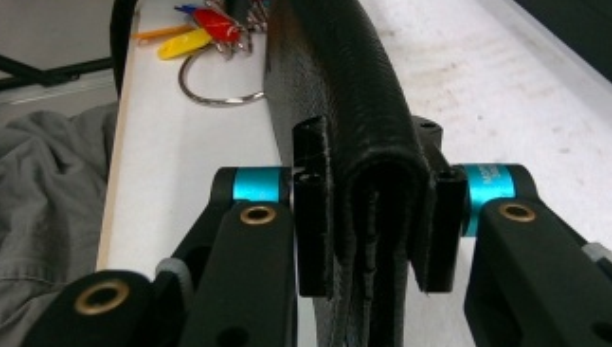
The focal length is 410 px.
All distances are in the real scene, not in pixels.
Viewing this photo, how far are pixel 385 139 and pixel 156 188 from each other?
16.9 cm

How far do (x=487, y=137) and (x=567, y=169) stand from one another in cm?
4.0

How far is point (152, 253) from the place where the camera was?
0.636 feet

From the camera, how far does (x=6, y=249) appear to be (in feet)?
1.065

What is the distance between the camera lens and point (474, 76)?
0.784 ft

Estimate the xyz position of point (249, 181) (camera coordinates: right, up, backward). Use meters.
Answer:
(-0.012, -0.002, -0.091)

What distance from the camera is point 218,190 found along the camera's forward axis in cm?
9.1

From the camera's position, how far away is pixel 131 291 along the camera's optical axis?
0.196 ft

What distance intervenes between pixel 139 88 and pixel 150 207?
10.9cm

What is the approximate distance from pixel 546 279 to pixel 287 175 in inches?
2.12

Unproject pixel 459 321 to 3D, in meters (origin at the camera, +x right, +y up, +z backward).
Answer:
(0.057, -0.055, -0.150)

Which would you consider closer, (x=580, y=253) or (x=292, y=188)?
(x=580, y=253)

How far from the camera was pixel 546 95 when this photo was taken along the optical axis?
21.9cm

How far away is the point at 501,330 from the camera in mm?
71

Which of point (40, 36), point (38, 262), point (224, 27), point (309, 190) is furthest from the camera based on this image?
point (40, 36)

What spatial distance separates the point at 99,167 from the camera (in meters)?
0.390

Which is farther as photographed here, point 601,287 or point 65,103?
point 65,103

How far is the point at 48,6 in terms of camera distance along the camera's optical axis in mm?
2029

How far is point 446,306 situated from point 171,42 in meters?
0.261

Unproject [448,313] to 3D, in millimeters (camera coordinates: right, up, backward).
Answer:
(54, -53, -152)

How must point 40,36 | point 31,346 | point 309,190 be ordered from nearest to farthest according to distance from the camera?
point 31,346 < point 309,190 < point 40,36

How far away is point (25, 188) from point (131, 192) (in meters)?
0.205
